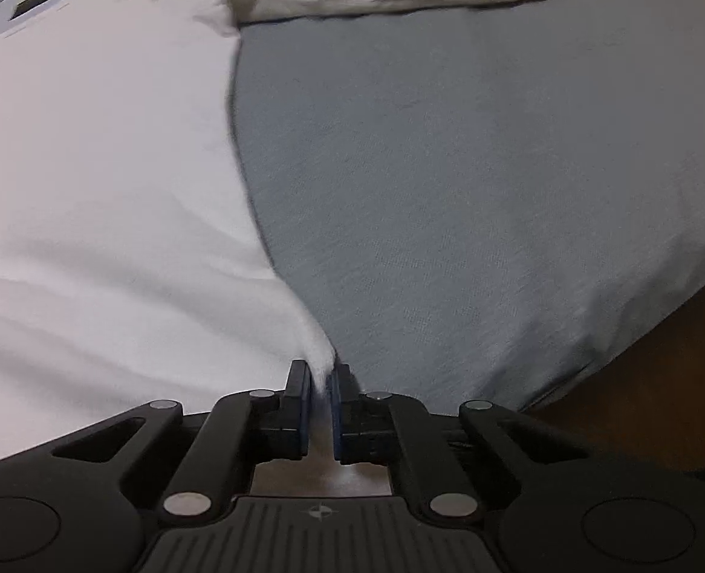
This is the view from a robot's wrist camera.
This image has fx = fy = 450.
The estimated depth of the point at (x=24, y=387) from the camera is 16.7 cm.
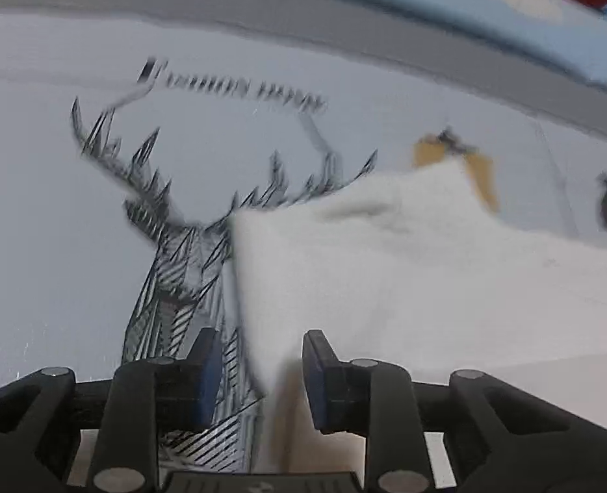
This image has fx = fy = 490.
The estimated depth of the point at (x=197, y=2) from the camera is 35.5 cm.
